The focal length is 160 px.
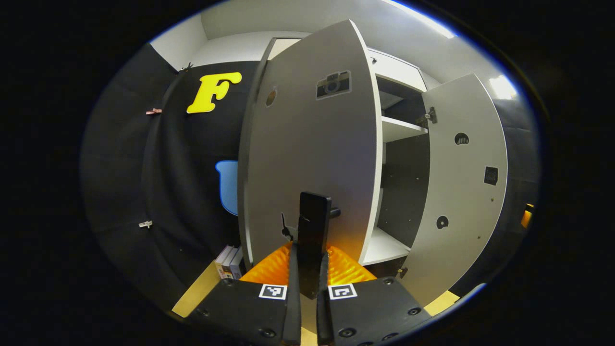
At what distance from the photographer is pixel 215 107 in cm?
48.1

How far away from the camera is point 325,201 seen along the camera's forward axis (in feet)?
0.340

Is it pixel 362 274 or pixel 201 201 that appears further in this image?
pixel 201 201

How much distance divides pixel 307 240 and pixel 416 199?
24.7 cm

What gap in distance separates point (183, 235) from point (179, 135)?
52.9 centimetres

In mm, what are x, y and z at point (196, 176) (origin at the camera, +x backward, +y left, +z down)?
(-499, 440, 6)

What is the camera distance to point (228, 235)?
1.743ft

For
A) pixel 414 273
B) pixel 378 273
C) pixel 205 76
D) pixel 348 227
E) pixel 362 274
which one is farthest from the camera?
pixel 205 76

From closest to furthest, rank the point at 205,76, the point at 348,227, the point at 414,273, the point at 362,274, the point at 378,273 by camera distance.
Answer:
the point at 362,274
the point at 348,227
the point at 414,273
the point at 378,273
the point at 205,76

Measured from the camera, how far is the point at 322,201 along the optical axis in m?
0.106

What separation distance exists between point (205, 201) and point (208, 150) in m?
0.226

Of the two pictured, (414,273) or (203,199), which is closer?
(414,273)

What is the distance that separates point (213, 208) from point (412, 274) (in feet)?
2.182

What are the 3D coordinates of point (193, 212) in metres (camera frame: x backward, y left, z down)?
(-0.503, 0.478, 0.179)

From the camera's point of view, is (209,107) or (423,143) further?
(209,107)

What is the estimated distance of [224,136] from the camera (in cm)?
50.2

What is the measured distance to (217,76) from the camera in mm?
458

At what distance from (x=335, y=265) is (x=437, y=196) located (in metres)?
0.209

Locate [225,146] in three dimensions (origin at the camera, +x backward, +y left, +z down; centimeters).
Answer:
(-50.5, 30.3, -12.2)

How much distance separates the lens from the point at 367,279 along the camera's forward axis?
0.217 ft

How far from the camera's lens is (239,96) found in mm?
491

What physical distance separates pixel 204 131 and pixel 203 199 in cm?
30.4

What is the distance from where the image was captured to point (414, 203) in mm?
243
